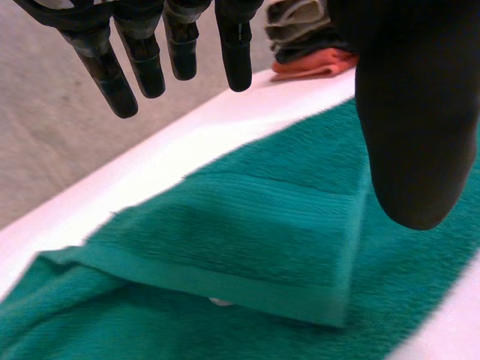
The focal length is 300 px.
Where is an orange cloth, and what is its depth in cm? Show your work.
Pixel: (327, 63)
Opposite edges: (313, 53), (315, 77)
Apparent size = √((315 - 313)² + (77 - 53)²) = 24 px
Actual size ≈ 4.3 cm
Depth = focal length × actual size / apparent size = 300 × 4.3 / 24 = 53.8 cm
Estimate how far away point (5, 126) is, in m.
0.510
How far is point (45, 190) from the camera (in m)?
0.567
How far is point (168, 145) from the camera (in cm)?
52.9
